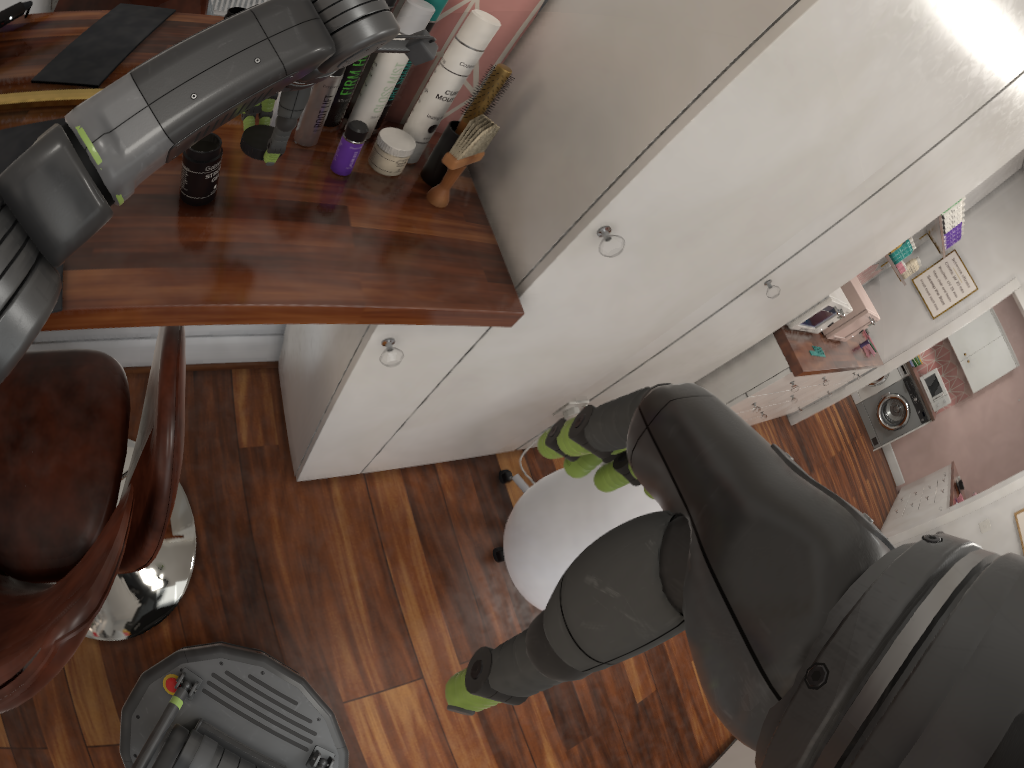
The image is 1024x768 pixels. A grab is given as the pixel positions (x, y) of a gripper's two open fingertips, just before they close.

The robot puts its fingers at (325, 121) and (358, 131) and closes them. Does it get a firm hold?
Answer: No

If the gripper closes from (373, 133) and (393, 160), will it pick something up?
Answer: No

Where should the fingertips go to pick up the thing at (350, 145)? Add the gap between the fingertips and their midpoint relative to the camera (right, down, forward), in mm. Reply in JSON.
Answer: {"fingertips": [[335, 136], [368, 148]], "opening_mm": 53, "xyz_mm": [-233, -351, 602]}

